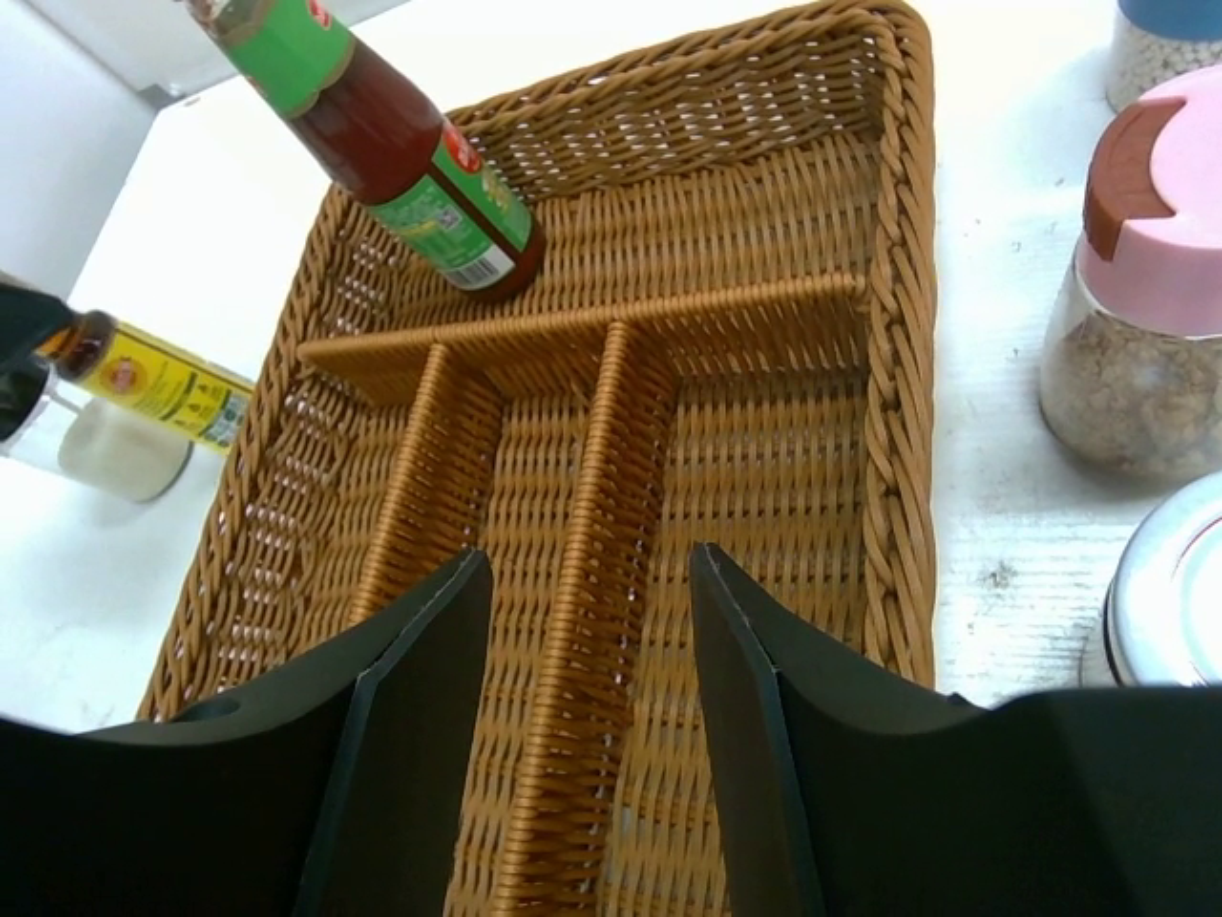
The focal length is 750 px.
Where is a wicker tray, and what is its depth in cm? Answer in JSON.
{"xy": [711, 367], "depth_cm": 29.1}
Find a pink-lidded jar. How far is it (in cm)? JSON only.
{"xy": [1131, 373], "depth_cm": 18.5}
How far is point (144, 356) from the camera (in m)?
0.353
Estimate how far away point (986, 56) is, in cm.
31.0
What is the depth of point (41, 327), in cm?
30.7
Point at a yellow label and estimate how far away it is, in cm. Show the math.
Position in the image: (142, 373)
Edges: (152, 419), (182, 352)
Span in pixels = √((182 - 152)² + (419 - 352)²) = 73 px
Actual span ≈ 3.6 cm
Distance from the camera = focal length · actual span / span in pixels = 750 · 3.6 / 73 = 37.0 cm
